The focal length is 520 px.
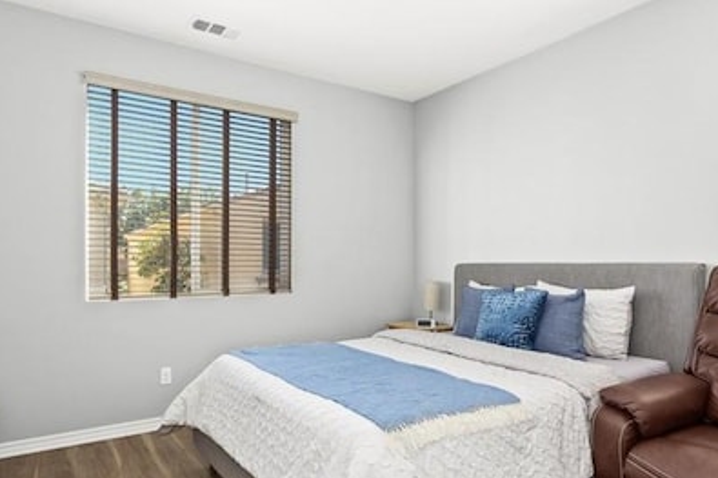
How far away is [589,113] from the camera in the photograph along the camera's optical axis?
3.48 m

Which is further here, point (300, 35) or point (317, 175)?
point (317, 175)

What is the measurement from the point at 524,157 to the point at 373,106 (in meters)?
1.50

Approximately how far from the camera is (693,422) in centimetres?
226

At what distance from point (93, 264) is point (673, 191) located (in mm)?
3569

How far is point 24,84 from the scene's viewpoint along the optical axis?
3157 millimetres

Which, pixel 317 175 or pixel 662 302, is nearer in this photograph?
pixel 662 302

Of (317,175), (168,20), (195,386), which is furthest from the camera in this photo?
(317,175)

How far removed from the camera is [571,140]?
141 inches

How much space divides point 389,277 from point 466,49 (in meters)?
2.04

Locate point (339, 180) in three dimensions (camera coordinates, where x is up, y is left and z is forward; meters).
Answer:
(0.49, 0.18, 4.49)

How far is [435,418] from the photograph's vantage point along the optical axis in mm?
1813

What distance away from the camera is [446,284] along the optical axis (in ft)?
15.1

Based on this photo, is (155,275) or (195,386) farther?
(155,275)

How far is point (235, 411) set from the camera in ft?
7.74

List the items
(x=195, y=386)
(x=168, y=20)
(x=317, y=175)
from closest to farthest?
(x=195, y=386)
(x=168, y=20)
(x=317, y=175)

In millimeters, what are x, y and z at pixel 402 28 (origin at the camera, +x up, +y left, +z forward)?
(1382, -281, 3476)

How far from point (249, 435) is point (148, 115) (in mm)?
2418

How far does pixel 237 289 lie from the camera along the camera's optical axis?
3.96 m

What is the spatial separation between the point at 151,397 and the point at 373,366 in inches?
73.5

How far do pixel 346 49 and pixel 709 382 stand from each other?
2.99 meters

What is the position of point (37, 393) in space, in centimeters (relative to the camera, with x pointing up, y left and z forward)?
(-96, 199, 313)

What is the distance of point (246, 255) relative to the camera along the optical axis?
13.2 feet
